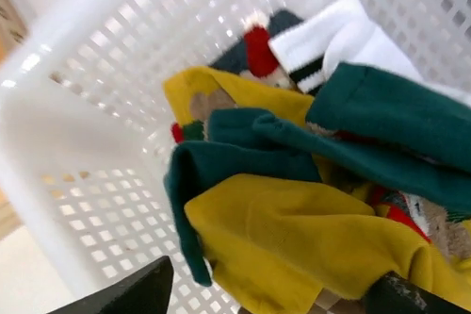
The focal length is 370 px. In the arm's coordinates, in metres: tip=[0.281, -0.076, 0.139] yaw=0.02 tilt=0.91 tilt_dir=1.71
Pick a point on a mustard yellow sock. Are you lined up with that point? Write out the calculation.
Mustard yellow sock: at (293, 242)
Spot straight below the gripper: (271, 258)
Gap right in the image ~ 0.013 m
Gap up in the image ~ 0.010 m
Image right, in the arm's axes = (cos(yaw), sin(yaw)) = (cos(0.02), sin(0.02)) = (1.000, 0.020)
Image up, in the arm's axes = (-sin(yaw), cos(yaw)) = (-0.020, 1.000)
Move = gap right * image right + gap up * image up = 0.013 * (1.000, 0.020) + 0.010 * (-0.020, 1.000) = (0.013, 0.010) m
New position = tip + move = (0.281, -0.076) + (0.013, 0.010) = (0.294, -0.066) m
Distance to move = sqrt(0.013**2 + 0.010**2) = 0.016 m
Lined up (within 0.02 m)? 0.016 < 0.02, so yes
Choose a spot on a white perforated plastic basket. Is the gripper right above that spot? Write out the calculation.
White perforated plastic basket: at (57, 162)
Spot straight below the gripper: (271, 258)
Gap right in the image ~ -0.128 m
Gap up in the image ~ 0.050 m
Image right, in the arm's axes = (cos(yaw), sin(yaw)) = (cos(0.02), sin(0.02)) = (1.000, 0.020)
Image up, in the arm's axes = (-sin(yaw), cos(yaw)) = (-0.020, 1.000)
Move = gap right * image right + gap up * image up = -0.128 * (1.000, 0.020) + 0.050 * (-0.020, 1.000) = (-0.129, 0.047) m
New position = tip + move = (0.281, -0.076) + (-0.129, 0.047) = (0.152, -0.029) m
Distance to move = sqrt((-0.129)**2 + 0.047**2) = 0.137 m
Lined up (within 0.02 m)? 0.137 >= 0.02, so no
